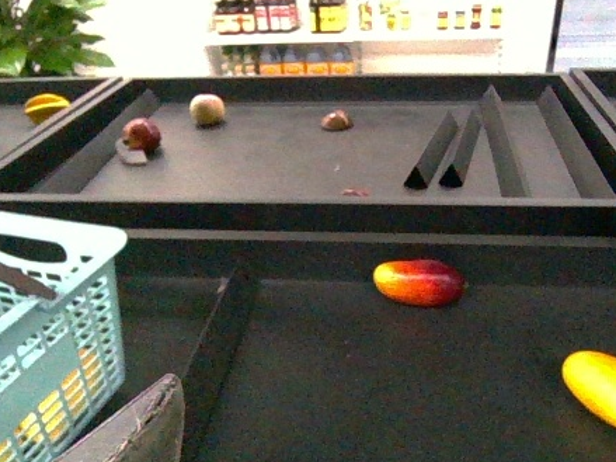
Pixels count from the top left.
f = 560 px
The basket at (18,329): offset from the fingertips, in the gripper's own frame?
0.285 m to the left, 0.189 m down and 0.282 m forward
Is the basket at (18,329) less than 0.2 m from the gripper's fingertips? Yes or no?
No
